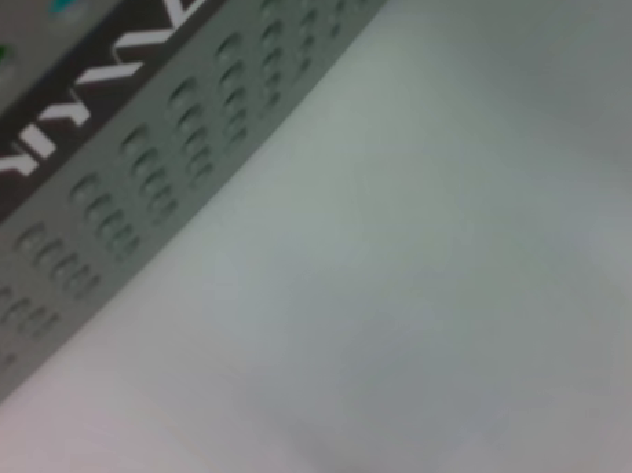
depth from camera for the surface at 395,299
Measure in inches. Leave out the unit.
8.1
Along the viewing direction, how far away is the surface at 395,311, in inches? Leave out the unit.
8.1
If you measured straight from the surface at 241,275 to the surface at 216,288 with a ruler, what would you get, in inches? Leave out the unit.
0.3
Compute the norm of the vector from the surface at 550,468 to the surface at 234,52. Measure in inches. Leave out the unit.
4.9
What is the true 3D distance from the surface at 395,311 to the surface at 624,290, in inches? Leave out the unit.
2.3
I want to know how far the surface at 216,288 is from the camera. Measure in inches. Leave out the unit.
8.0
